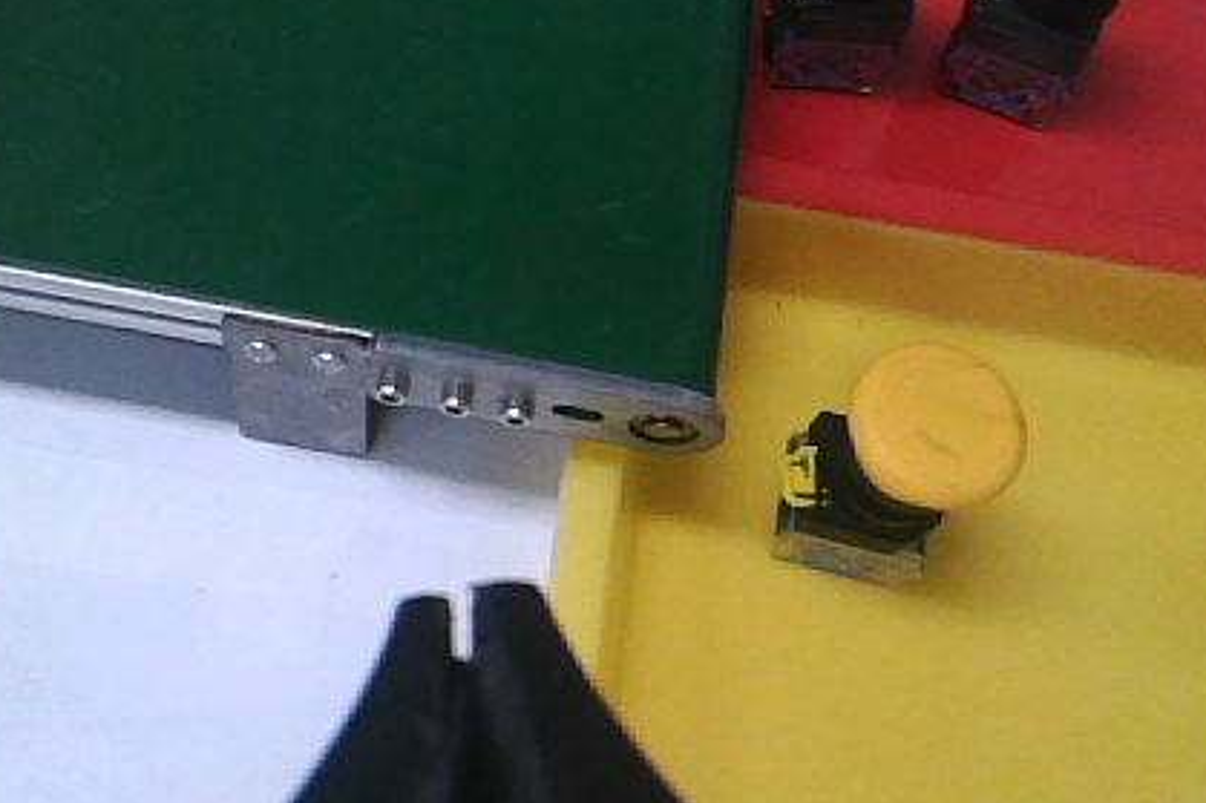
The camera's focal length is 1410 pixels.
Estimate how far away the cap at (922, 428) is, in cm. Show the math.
Physical size ≈ 3.7 cm
Endpoints: (850, 428), (1026, 428)
Size in pixels = 1026 - 850 = 176 px
Depth = focal length × physical size / size in pixels = 1410 × 3.7 / 176 = 29.6 cm
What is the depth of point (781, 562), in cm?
36.4
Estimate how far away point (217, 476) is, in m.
0.367
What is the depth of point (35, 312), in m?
0.323
